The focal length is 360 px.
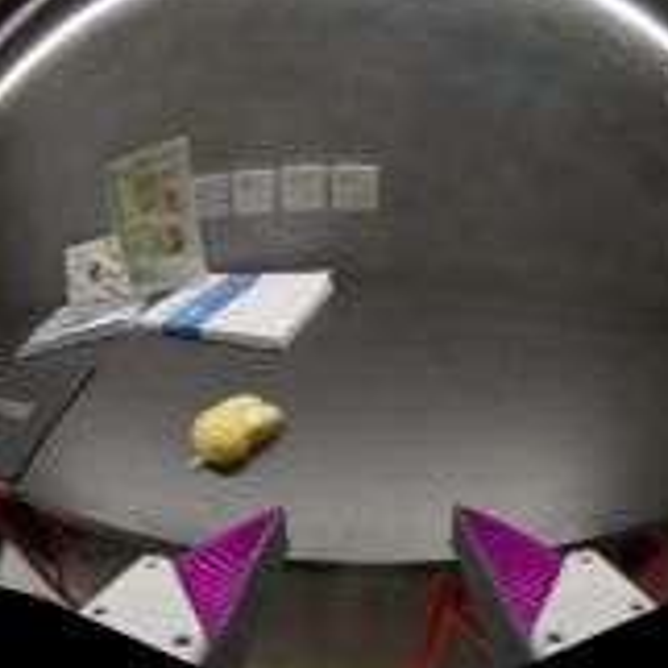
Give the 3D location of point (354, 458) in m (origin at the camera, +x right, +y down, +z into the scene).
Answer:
(0.019, 0.116, 0.326)

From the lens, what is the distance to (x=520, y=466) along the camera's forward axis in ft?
0.98

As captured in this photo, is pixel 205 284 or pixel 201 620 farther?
pixel 205 284

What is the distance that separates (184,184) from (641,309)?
1.10 metres

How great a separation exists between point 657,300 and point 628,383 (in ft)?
1.83

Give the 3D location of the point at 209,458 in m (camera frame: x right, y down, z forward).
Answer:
(-0.118, 0.113, 0.312)

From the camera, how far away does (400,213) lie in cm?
69.8

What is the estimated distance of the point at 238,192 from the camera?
2.279ft

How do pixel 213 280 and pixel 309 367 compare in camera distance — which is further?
pixel 213 280

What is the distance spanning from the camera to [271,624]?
86.2 centimetres

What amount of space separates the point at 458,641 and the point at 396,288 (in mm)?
1054

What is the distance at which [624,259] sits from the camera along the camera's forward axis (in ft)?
2.19

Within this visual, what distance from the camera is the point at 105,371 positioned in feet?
1.55

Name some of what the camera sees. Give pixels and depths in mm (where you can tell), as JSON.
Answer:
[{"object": "yellow mouse", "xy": [234, 429], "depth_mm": 319}, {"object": "dark laptop", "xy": [10, 421]}, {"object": "dark table", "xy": [479, 429], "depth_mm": 352}, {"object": "book", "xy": [188, 313], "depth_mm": 576}]

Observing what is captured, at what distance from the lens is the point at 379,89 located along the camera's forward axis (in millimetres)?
584

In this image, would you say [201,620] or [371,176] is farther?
[371,176]

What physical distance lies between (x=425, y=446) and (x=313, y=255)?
518mm

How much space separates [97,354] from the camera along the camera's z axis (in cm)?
52.1
